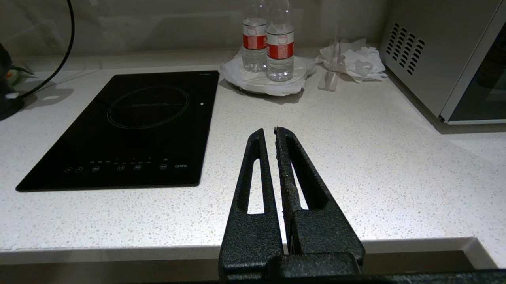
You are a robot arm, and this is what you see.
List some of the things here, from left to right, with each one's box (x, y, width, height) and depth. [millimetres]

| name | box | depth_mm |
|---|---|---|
| black induction cooktop | [16, 71, 203, 120] | 538 |
| crumpled white tissue | [219, 48, 97, 48] | 660 |
| clear plastic water bottle | [243, 0, 25, 72] | 610 |
| clear plastic water bottle | [266, 0, 29, 82] | 554 |
| crumpled white tissue | [317, 38, 71, 45] | 678 |
| silver microwave oven | [380, 0, 126, 124] | 478 |

